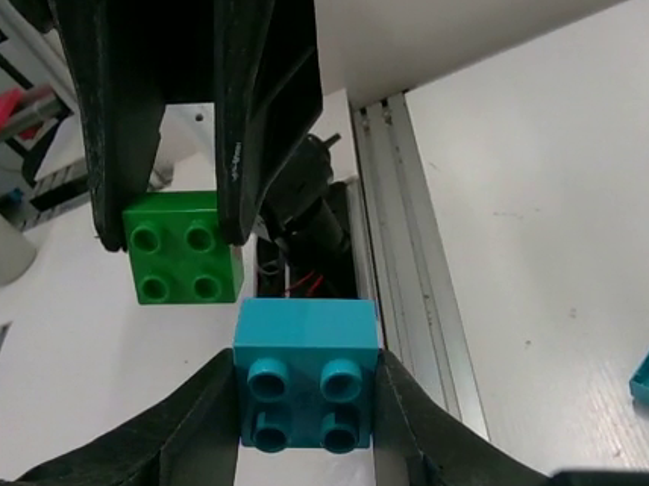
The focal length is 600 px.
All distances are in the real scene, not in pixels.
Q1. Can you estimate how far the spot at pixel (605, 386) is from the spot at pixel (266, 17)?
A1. 34.6 cm

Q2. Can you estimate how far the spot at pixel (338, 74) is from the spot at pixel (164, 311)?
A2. 37.7 cm

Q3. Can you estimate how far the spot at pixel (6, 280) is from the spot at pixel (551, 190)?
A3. 74.7 cm

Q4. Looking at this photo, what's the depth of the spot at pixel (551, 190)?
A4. 53.8 cm

